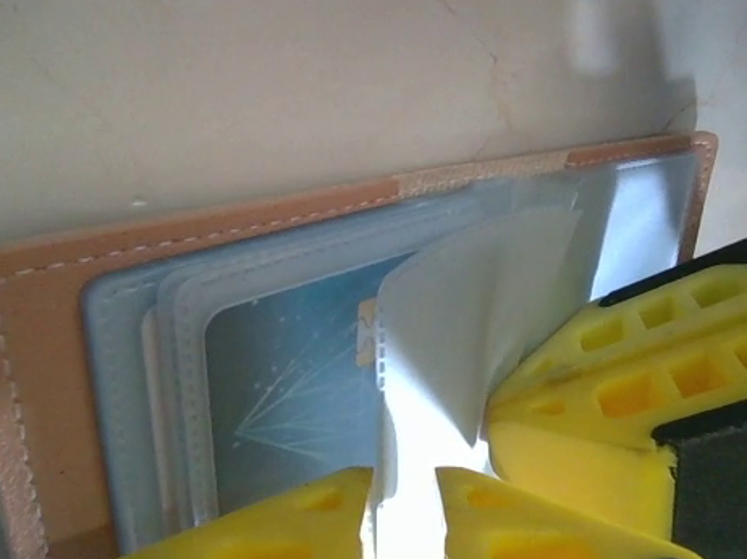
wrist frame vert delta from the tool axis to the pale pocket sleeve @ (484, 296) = 14 millimeters up
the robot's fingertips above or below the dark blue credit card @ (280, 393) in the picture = Below
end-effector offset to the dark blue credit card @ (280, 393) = 19 millimeters to the left / 13 millimeters up / 8 millimeters forward
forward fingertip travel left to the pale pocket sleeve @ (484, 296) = 36 millimeters
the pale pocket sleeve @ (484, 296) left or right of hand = Right
